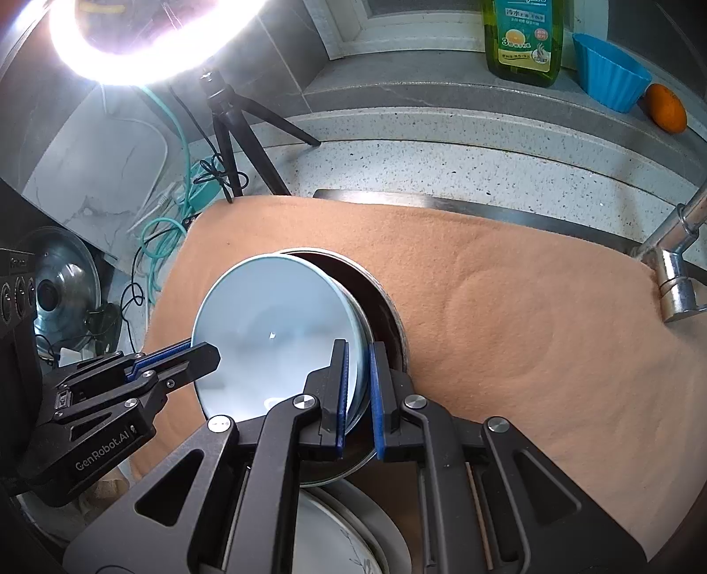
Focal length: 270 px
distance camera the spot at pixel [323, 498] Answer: 134mm
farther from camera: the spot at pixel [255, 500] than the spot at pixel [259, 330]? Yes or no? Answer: No
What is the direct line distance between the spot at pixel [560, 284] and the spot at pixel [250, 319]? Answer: 232mm
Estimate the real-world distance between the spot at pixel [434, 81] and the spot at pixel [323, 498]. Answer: 400mm
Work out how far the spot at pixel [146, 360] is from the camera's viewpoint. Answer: 123mm
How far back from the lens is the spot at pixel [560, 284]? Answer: 174mm
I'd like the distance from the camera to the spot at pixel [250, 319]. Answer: 160mm
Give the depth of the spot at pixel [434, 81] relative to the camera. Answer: 241mm
